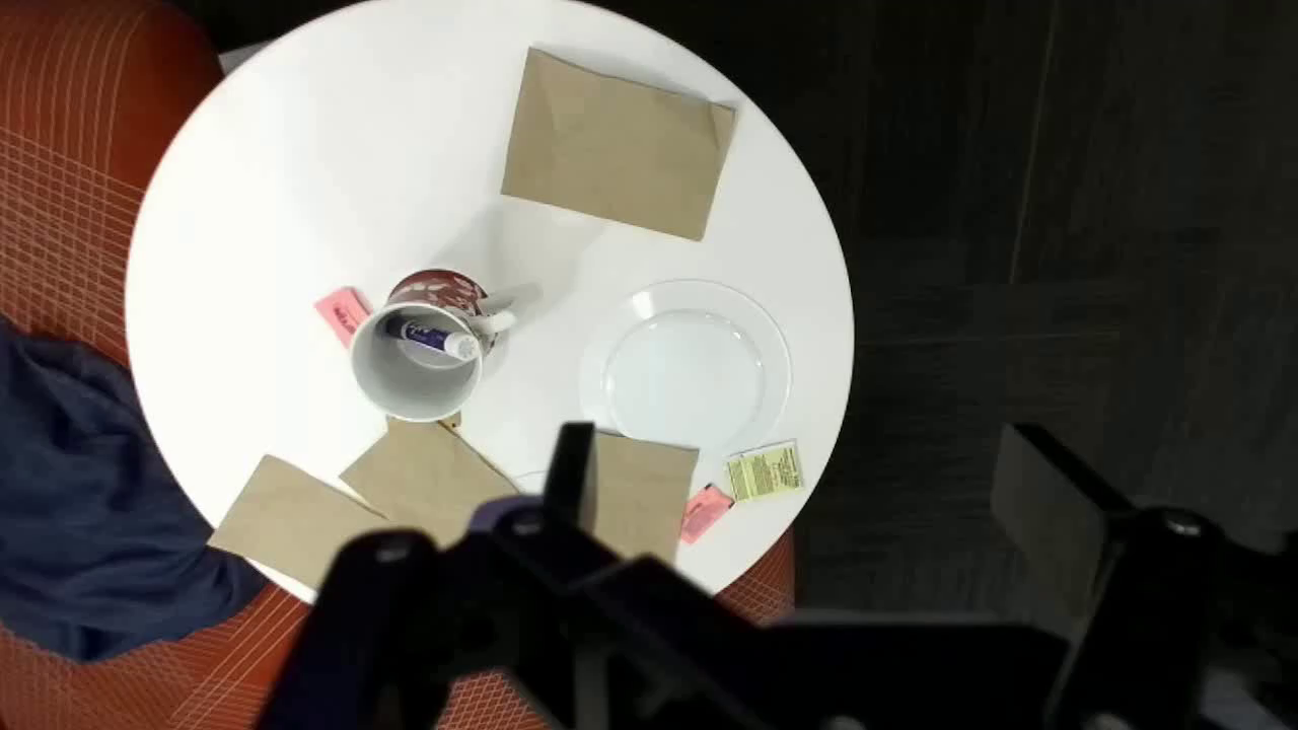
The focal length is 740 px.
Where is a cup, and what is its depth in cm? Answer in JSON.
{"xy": [417, 381], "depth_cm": 59.0}
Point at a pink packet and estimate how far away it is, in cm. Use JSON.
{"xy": [710, 503], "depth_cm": 72.8}
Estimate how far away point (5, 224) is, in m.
0.89
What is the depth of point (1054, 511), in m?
0.14
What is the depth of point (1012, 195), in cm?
147.6
